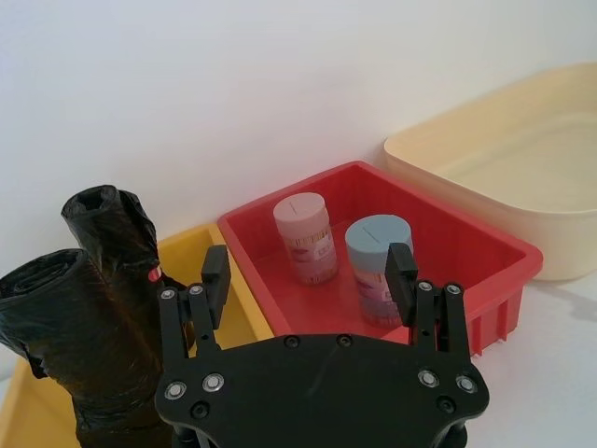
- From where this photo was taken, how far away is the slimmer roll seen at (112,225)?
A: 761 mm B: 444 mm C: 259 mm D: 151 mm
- C
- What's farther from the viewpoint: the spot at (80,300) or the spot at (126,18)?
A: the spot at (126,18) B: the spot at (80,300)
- A
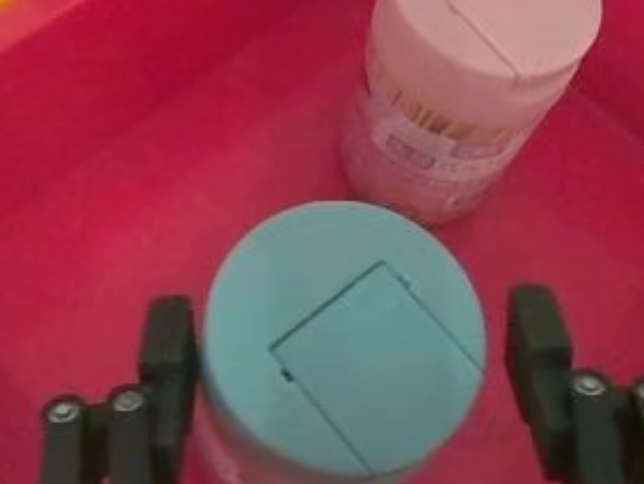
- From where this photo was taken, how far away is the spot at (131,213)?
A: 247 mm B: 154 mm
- A
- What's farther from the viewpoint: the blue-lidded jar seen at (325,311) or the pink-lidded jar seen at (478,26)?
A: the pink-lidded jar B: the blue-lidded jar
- A
